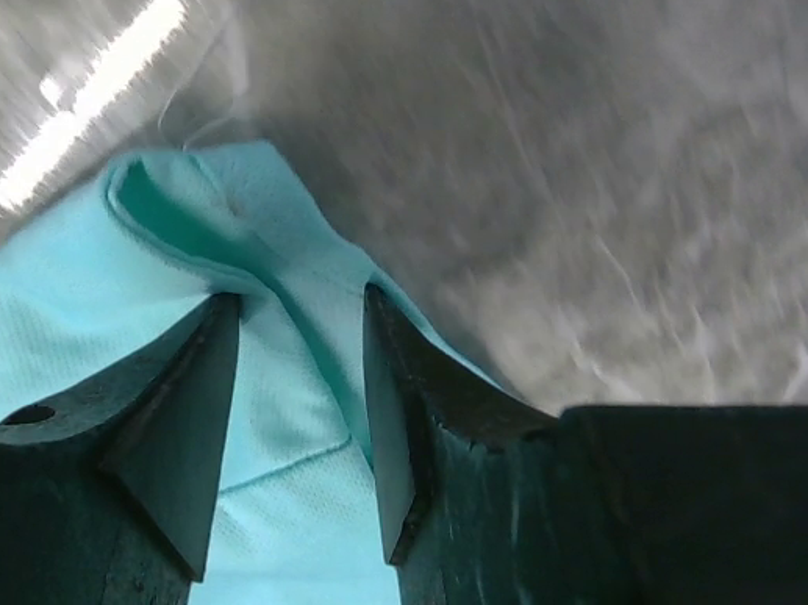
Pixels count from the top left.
Question: State whether the teal cloth at column 174, row 229 appears left or right of the gripper.
Answer: left

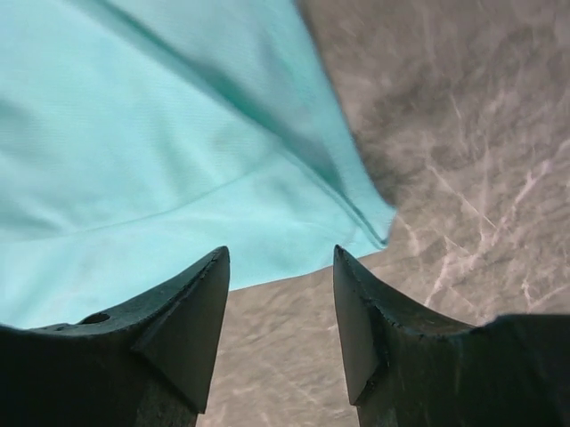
Question: State whether the teal cloth at column 173, row 129 appears left or right of the gripper.
Answer: left

